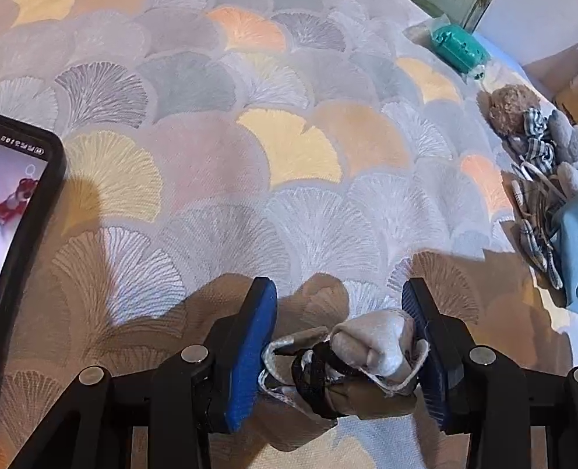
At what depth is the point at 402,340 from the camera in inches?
3.37

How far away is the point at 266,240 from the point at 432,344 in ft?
0.28

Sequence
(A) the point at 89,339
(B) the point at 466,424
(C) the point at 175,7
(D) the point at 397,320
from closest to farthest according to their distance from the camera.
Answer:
(B) the point at 466,424, (D) the point at 397,320, (A) the point at 89,339, (C) the point at 175,7

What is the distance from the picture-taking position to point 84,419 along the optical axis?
5.8 cm

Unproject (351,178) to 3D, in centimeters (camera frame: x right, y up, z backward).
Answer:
(3.1, 2.8, -17.5)

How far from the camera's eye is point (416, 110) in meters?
0.22

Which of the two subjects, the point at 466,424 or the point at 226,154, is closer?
the point at 466,424

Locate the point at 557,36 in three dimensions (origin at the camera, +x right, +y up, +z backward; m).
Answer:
(0.333, 0.244, -0.304)

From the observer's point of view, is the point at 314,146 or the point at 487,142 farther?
the point at 487,142

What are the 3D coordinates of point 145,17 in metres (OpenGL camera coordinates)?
(-0.091, 0.126, -0.175)

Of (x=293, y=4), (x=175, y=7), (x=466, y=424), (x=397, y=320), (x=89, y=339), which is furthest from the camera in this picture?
(x=293, y=4)

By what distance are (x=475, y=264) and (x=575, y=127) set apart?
0.563 feet

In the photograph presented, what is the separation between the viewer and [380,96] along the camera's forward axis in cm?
21.0

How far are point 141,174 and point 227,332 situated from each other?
3.37 inches

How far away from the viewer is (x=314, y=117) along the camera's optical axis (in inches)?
7.26

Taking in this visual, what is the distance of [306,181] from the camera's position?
166 millimetres

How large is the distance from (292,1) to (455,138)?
157 millimetres

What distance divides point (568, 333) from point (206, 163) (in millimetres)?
248

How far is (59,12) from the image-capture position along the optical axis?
15.4 cm

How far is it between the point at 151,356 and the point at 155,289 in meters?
0.03

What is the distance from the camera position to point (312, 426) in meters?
0.10

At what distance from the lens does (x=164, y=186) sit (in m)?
0.14

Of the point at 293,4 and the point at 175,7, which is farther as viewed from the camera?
the point at 293,4
